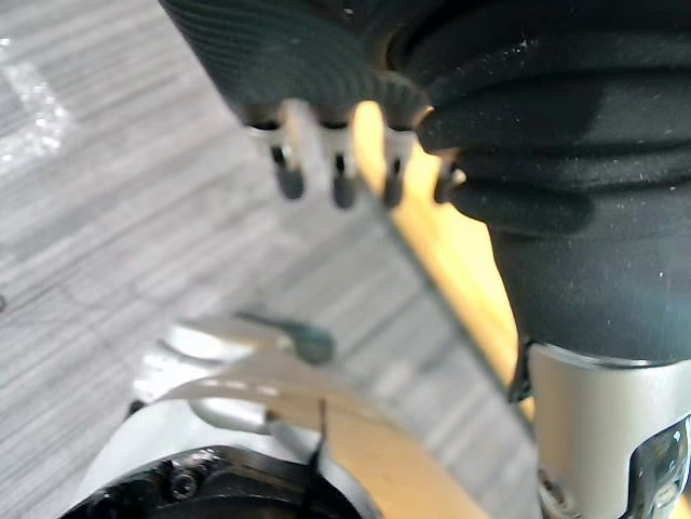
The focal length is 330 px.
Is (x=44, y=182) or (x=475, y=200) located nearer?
(x=475, y=200)

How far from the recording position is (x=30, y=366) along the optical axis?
45.4 centimetres

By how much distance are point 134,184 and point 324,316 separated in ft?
1.209

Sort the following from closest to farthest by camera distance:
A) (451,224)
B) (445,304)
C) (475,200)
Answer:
(475,200), (451,224), (445,304)

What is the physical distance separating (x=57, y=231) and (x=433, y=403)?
26.31 inches

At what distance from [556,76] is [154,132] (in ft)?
2.059

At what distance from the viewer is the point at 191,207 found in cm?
53.2

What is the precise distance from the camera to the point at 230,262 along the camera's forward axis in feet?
1.768

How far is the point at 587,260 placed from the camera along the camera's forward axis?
59 mm

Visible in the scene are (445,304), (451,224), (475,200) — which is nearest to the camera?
(475,200)

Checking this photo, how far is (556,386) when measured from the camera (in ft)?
0.244

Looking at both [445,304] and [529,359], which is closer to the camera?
[529,359]

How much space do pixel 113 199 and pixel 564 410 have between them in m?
0.617

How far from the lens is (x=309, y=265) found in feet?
1.872

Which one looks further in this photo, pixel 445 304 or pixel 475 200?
pixel 445 304

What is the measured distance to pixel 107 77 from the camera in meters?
0.519

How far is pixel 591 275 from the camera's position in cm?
6.0

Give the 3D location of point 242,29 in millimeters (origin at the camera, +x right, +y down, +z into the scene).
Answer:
(-24, -51, 70)

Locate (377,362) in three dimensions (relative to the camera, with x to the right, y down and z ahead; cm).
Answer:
(4.1, 16.5, 58.3)

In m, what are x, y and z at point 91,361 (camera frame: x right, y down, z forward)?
(-0.383, 0.132, 0.475)

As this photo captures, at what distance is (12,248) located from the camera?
463mm

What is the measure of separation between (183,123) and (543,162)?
622mm

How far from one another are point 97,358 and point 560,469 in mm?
587
